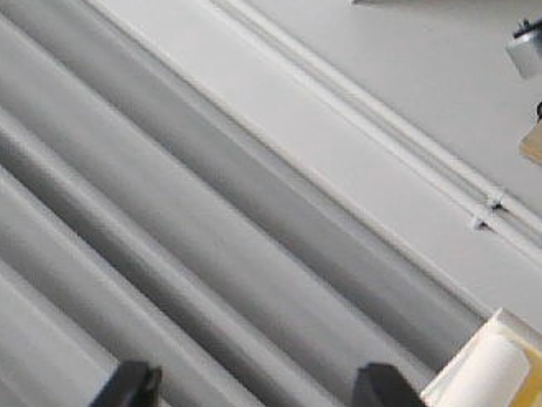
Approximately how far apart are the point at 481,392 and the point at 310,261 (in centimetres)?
73.6

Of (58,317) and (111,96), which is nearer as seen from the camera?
(58,317)

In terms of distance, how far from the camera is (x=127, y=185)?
3.742 feet

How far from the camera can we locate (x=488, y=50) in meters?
1.39

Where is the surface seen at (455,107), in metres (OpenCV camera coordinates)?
(0.298, -0.155, 1.319)

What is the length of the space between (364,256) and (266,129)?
248 millimetres

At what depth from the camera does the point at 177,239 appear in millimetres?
1108

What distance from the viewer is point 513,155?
1.29 m

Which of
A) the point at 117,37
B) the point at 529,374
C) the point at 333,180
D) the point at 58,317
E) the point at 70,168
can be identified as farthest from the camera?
the point at 117,37

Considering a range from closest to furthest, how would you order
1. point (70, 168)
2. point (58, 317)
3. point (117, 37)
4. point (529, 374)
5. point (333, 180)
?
point (529, 374) → point (58, 317) → point (70, 168) → point (333, 180) → point (117, 37)

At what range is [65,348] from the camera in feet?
3.07

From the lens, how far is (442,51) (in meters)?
1.38

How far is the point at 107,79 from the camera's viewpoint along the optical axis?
4.124 feet

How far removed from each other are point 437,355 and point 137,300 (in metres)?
0.40

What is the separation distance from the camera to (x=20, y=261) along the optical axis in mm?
1018

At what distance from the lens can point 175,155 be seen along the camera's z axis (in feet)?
3.92

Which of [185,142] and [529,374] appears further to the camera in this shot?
[185,142]

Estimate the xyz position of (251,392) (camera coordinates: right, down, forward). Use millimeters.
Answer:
(-24, 229, 988)

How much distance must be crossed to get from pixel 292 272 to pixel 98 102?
384 mm

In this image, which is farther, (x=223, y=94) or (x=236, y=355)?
(x=223, y=94)

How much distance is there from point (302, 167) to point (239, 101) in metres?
0.15

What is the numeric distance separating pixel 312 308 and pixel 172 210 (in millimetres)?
238

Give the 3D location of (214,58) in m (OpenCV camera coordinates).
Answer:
(-0.090, -0.233, 1.300)
